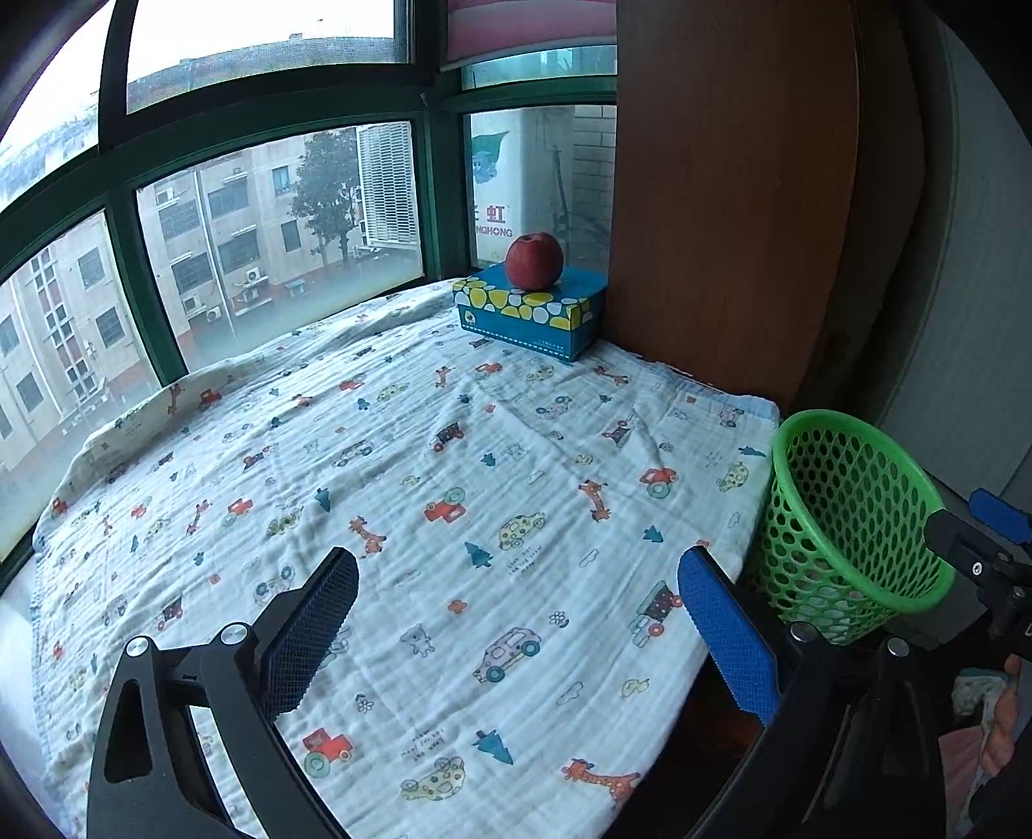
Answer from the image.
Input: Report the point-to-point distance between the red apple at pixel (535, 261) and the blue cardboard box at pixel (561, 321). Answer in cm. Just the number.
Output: 9.6
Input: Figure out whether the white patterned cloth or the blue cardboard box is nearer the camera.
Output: white patterned cloth
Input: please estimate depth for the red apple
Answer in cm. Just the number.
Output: 51.3
